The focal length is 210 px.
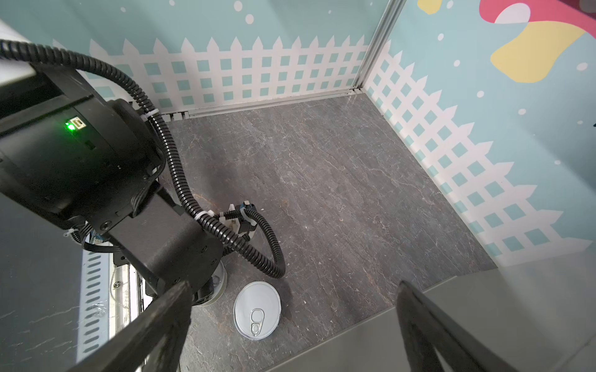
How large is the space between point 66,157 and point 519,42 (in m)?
0.727

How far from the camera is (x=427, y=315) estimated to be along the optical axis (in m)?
0.073

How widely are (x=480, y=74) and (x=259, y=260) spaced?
0.648m

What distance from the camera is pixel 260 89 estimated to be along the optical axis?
0.694 m

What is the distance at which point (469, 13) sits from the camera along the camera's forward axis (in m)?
0.492

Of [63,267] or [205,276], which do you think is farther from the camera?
[63,267]

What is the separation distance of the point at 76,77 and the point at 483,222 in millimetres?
801

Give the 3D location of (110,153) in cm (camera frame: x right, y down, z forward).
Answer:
(-13.2, -1.6, 15.1)

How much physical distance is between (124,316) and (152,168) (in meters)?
0.316

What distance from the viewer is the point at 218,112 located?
606 mm

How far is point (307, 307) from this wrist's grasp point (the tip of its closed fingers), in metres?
0.354

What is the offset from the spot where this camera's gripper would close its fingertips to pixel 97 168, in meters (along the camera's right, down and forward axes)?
(-0.138, -0.056, 0.054)

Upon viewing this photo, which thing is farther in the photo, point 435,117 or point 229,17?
point 435,117

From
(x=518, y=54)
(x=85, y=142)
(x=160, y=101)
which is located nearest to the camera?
(x=85, y=142)

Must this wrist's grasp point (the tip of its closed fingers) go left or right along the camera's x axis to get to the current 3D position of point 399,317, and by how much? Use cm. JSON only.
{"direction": "right", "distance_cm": 4.9}

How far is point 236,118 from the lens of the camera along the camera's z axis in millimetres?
604

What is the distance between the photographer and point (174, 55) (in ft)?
1.704

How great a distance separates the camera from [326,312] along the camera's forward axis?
398mm

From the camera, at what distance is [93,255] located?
0.377 metres

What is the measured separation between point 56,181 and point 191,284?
4.58 inches

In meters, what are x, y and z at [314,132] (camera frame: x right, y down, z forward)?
(0.064, -0.129, 0.631)

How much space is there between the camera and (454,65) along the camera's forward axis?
0.543m

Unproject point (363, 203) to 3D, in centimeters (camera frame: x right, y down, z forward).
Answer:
(18.0, 6.2, 53.5)

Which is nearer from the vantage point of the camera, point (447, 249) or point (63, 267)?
point (63, 267)

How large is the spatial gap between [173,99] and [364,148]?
580mm

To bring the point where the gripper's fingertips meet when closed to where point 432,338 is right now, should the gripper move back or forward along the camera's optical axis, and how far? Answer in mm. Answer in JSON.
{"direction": "back", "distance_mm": 24}

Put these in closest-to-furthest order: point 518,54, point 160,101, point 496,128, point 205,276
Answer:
point 205,276, point 518,54, point 496,128, point 160,101
